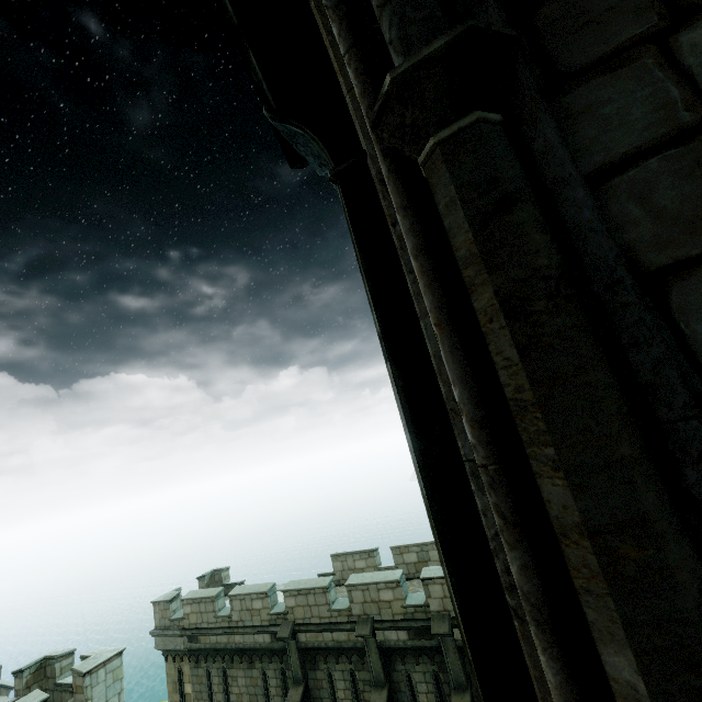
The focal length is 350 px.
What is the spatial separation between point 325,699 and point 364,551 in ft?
17.2

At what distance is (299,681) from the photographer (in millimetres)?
13469

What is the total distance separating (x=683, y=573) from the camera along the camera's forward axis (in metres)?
0.59

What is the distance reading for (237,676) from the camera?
15.0m

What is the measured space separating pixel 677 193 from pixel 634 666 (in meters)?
1.01

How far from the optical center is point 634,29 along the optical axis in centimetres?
95

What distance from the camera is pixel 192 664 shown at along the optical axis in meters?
16.1

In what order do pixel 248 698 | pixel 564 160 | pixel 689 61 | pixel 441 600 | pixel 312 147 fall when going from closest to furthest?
pixel 564 160 → pixel 689 61 → pixel 312 147 → pixel 441 600 → pixel 248 698

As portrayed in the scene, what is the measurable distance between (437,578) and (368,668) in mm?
4518

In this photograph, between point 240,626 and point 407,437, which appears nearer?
point 407,437

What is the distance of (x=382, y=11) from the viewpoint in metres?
0.96

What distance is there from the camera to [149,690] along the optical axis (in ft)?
202

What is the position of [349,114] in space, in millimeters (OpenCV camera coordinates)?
(-6, -885, 1313)

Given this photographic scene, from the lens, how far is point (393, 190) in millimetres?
1005

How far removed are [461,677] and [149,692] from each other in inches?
3157

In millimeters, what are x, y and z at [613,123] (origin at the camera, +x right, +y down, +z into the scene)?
(705, -611, 942)

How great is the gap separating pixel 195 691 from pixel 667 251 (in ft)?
75.3

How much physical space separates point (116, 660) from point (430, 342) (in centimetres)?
1644

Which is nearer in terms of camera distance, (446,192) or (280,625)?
(446,192)

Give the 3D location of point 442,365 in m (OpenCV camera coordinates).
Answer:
(0.27, 0.04, 1.02)

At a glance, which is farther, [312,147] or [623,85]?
[312,147]

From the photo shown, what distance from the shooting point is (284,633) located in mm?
13664

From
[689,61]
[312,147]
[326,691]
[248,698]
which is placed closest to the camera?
[689,61]
